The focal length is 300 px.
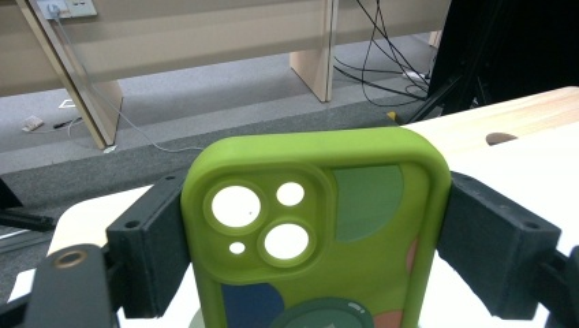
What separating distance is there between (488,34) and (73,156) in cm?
197.3

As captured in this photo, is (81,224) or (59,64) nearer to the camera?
(81,224)

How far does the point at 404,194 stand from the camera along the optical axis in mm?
77

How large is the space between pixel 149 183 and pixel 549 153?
1381 mm

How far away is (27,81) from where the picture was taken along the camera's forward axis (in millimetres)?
1257

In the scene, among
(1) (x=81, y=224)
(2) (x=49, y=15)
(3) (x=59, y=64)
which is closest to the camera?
(1) (x=81, y=224)

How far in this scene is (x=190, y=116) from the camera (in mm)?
1761

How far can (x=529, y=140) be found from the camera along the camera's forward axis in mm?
365

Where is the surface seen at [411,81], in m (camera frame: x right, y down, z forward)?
(0.781, -0.531, 1.882)

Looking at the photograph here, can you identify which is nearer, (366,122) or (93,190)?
(93,190)

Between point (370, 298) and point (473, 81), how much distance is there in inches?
57.63

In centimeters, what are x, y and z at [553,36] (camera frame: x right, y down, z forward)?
(91.6, -44.4, 101.9)

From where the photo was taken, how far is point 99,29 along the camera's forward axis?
1220 mm

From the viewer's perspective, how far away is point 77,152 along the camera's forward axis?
1535 millimetres

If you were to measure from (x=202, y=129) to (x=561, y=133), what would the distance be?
153.6 cm

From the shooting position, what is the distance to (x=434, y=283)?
23.2 centimetres

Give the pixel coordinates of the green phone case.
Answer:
[314,233]

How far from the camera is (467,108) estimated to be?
134.6 centimetres
